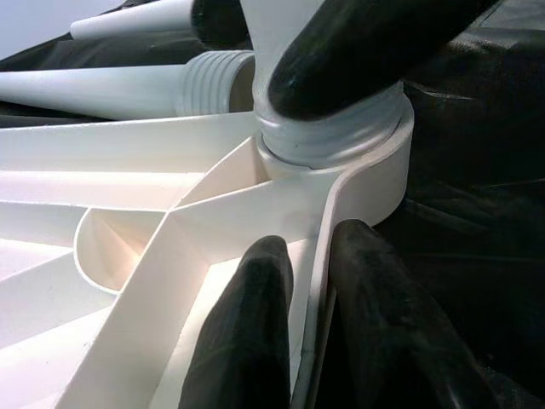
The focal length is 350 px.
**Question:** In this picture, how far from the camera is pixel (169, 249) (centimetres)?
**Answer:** I'd say 12.1 centimetres.

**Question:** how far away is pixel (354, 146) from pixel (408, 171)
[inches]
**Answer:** Somewhere around 1.2 inches.

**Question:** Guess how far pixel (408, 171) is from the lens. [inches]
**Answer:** Pixel (408, 171) sits about 4.8 inches away.

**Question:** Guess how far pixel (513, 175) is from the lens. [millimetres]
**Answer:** Looks like 116 millimetres.

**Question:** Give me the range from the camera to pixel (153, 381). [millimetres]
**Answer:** Somewhere near 108 millimetres.

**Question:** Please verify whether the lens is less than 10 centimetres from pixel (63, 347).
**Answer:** No

